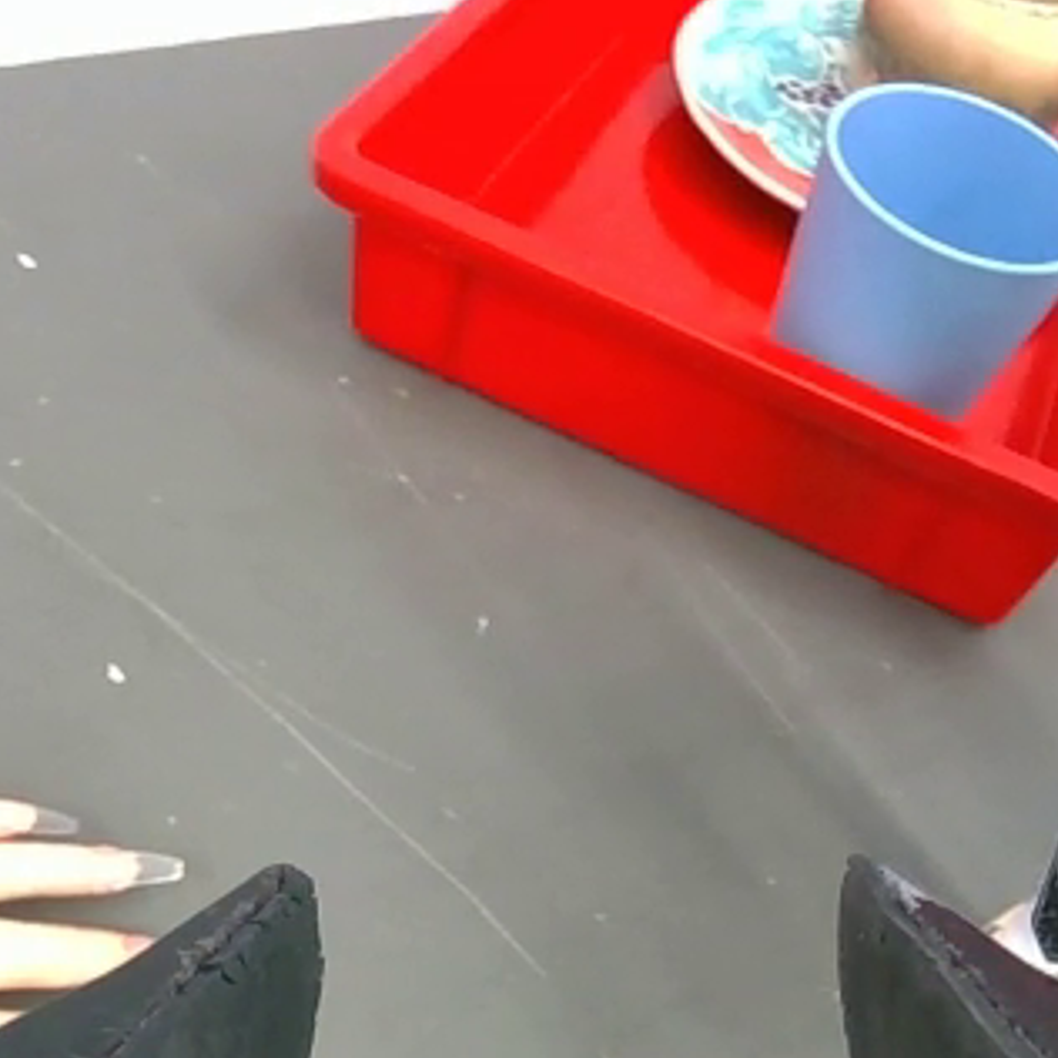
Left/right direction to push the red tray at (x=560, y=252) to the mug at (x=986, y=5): right.
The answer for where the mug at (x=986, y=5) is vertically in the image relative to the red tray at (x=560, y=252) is up.
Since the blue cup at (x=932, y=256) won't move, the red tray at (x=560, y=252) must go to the right in the image to meet it.
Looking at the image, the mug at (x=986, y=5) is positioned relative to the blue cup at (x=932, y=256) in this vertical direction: up.
